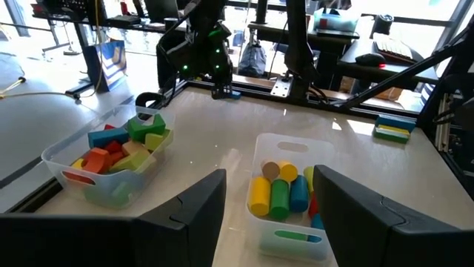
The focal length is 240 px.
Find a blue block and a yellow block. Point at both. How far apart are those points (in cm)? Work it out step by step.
Blue block: at (101, 137), depth ≈ 41.3 cm
Yellow block: at (261, 188), depth ≈ 39.2 cm
Difference in the image plane ≈ 28.7 cm
Depth difference = 41.3 - 39.2 = 2.1 cm
Total distance = √(difference in the image plane² + depth difference²) = √(28.7² + 2.1²) = 28.8 cm
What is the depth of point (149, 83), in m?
3.01
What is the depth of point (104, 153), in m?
0.39
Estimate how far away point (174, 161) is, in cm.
48.5
